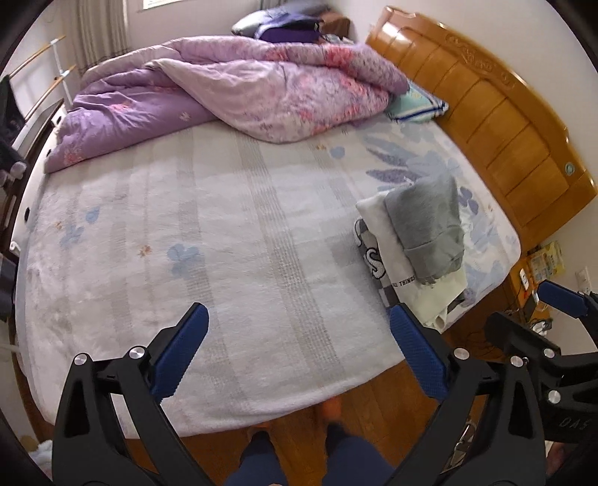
<question>Range to the folded white garment? Tell me briefly.</question>
<answer>Somewhere near 0.432 m.</answer>
<question>Find which of the folded grey sweatshirt and the spot at 402,389 lies farther from the camera. Answer in a sentence.</question>
<answer>The farther one is the spot at 402,389.</answer>
<question>Is the pillow @ 415,105 or the spot at 264,319 the nearer one? Answer in a sentence.</question>
<answer>The spot at 264,319 is in front.</answer>
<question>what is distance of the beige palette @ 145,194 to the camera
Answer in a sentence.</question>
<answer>I'd need a view that shows the beige palette, and this one doesn't.</answer>
<question>From this vantage point, how far off is the white flowered bedspread @ 224,243? Tell me briefly.</question>
<answer>Approximately 0.487 m.</answer>
